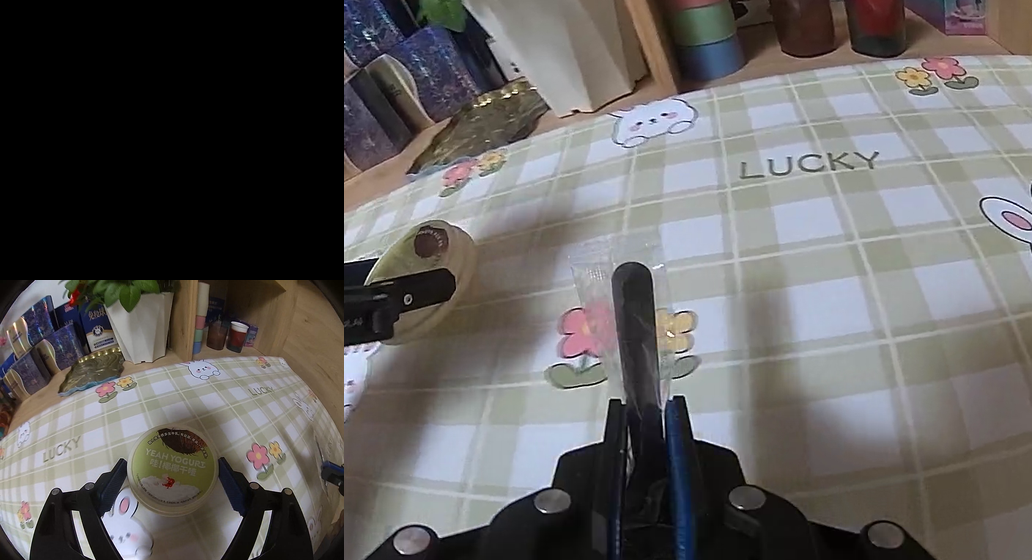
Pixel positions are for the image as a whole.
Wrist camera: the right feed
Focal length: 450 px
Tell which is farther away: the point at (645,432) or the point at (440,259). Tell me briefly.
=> The point at (440,259), by depth.
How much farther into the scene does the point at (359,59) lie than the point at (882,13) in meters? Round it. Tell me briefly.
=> By about 0.15 meters.
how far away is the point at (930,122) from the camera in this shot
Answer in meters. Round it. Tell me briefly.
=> Somewhere near 0.28 meters.
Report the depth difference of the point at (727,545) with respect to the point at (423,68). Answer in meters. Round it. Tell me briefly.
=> Just about -0.50 meters.
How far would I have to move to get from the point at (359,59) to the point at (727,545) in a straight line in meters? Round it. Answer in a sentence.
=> The distance is about 0.82 meters.
